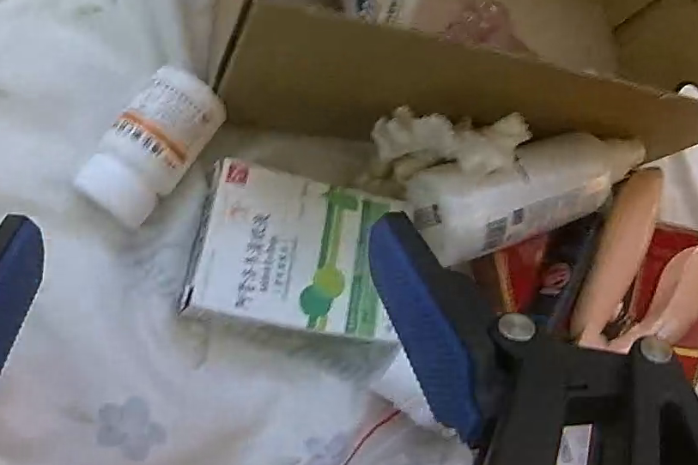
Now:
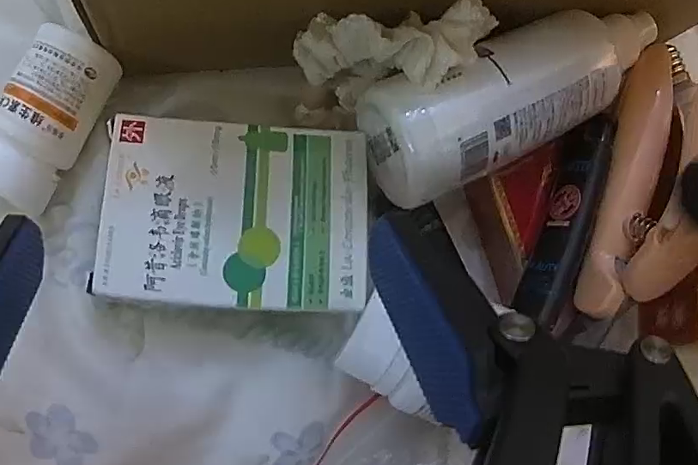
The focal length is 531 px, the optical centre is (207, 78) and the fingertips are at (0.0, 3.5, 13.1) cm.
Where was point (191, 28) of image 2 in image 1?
[302, 100]
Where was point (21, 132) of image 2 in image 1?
[139, 157]
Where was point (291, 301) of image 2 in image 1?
[348, 328]
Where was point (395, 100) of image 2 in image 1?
[443, 184]
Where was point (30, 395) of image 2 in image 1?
[109, 389]
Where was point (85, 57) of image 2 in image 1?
[204, 102]
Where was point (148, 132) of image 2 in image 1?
[251, 177]
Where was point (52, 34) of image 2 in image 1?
[176, 77]
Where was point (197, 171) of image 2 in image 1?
[287, 215]
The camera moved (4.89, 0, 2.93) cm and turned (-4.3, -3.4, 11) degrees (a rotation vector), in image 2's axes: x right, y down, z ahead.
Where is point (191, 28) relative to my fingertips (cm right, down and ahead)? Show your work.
Match in image 1: (302, 100)
Lens distortion: small
Corrected for the turn = (302, 100) rotated by (4.3, 3.4, -11) degrees = (333, 39)
Shift in x = 333 - 191 = 142 px
Pixels from centre = 333 - 207 = 126 px
Depth = (focal length × move right - pixels from centre × move ahead) / shift = (531 × 4.89 - 126 × 2.93) / 142 = (2596.59 - 369.18) / 142 = 2227.41 / 142 = 15.7 cm
Right of the camera = (x - centre x) × depth / focal length = (191 - 207) × 15.7 / 531 = -0.5 cm
Down from the camera = (y - centre y) × depth / focal length = (28 - 78) × 15.7 / 531 = -1.5 cm
From the fingertips = (right, down, depth) - fingertips = (-0.5, -1.5, 15.7) - (0.0, 3.5, 13.1) = (-0.5, -5.0, 2.6) cm
Between the fingers? no
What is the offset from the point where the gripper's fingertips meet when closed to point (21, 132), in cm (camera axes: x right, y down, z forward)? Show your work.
Match in image 1: (139, 157)
Lens distortion: small
Corrected for the turn = (139, 157) rotated by (4.3, 3.4, -11) degrees = (183, 125)
Shift in x = 183 - 21 = 162 px
Pixels from centre = 183 - 207 = -24 px
Depth = (focal length × move right - pixels from centre × move ahead) / shift = (531 × 4.89 - (-24) × 2.93) / 162 = (2596.59 - (-70.32)) / 162 = 2666.91 / 162 = 16.5 cm
Right of the camera ≈ -6.0 cm
Down from the camera ≈ 1.8 cm
From the fingertips = (right, down, depth) - fingertips = (-6.0, 1.8, 16.5) - (0.0, 3.5, 13.1) = (-6.0, -1.7, 3.4) cm
Between the fingers? no
